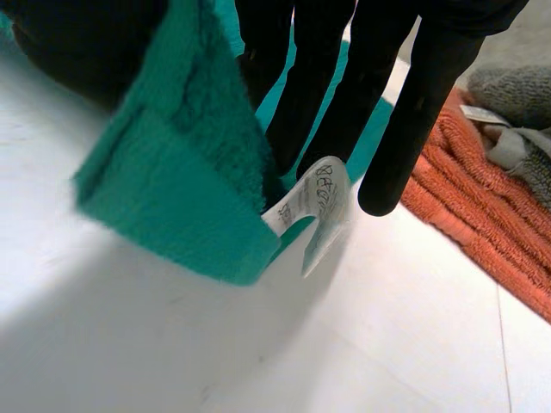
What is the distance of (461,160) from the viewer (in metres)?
0.226

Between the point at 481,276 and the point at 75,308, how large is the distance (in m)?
0.243

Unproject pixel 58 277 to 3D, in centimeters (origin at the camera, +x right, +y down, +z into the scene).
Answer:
(-7.6, 2.6, 12.0)

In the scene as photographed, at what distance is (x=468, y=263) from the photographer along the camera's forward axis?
23.5cm

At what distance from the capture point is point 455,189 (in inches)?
9.17

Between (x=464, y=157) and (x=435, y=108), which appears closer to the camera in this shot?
(x=435, y=108)

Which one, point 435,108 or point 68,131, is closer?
point 435,108

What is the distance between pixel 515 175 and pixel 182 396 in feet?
0.746

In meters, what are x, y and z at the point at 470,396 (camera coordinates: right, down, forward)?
(0.101, 0.099, 0.172)

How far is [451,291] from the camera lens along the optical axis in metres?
0.210

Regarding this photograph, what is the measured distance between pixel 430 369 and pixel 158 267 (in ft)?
0.467

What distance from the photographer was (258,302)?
14.7 cm

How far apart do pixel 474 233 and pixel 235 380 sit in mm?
193

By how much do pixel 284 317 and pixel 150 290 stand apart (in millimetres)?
58

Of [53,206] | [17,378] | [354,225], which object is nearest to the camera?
[17,378]

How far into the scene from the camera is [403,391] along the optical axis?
15.6 cm

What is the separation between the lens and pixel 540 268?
9.12 inches

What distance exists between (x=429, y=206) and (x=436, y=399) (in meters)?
0.124

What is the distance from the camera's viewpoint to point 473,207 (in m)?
0.231

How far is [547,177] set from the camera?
0.674 feet

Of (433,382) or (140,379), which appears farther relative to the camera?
(433,382)

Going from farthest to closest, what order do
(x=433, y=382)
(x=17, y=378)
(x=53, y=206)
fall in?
1. (x=433, y=382)
2. (x=53, y=206)
3. (x=17, y=378)

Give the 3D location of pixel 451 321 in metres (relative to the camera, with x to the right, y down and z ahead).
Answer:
(0.103, 0.068, 0.194)
